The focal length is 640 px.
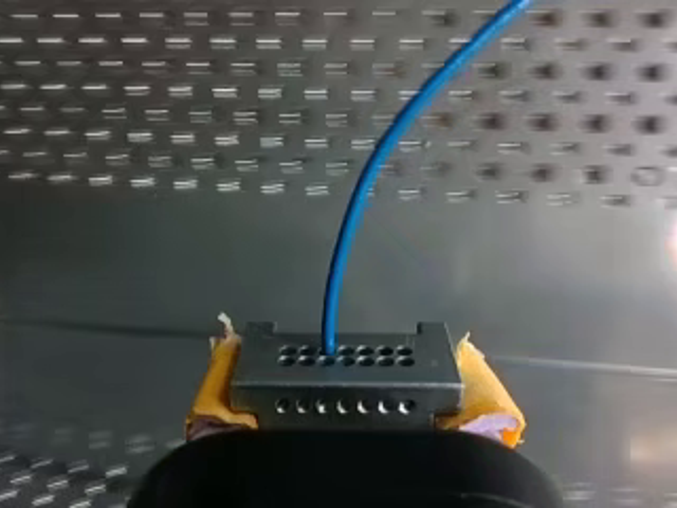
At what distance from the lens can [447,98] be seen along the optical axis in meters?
0.262

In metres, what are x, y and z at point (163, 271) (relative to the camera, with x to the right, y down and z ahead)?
(-0.080, 0.008, 0.290)

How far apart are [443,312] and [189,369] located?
0.119 metres

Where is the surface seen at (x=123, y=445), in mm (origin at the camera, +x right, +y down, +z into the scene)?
(-103, 92, 303)

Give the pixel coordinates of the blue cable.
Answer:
[364, 180]

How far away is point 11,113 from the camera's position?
0.960 ft

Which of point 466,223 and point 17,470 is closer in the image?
point 466,223

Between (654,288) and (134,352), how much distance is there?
229 millimetres

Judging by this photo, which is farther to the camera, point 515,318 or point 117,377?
point 117,377

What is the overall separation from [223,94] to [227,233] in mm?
60

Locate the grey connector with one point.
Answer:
[345,375]

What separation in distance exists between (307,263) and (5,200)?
14.6cm

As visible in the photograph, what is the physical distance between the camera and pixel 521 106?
258mm

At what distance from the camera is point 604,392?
26.5 cm

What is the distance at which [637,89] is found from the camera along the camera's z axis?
0.824ft

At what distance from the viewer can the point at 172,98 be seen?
0.280 metres

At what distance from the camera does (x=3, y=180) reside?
29.7cm

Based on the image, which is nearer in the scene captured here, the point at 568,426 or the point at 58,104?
the point at 568,426

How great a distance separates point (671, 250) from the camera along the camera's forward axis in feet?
0.836
